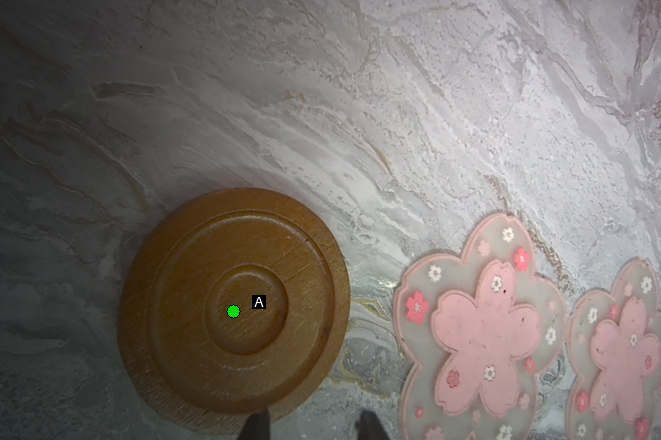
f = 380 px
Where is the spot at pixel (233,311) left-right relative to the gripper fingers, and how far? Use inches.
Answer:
1.5 left
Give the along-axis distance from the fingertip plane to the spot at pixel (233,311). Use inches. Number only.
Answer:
3.3
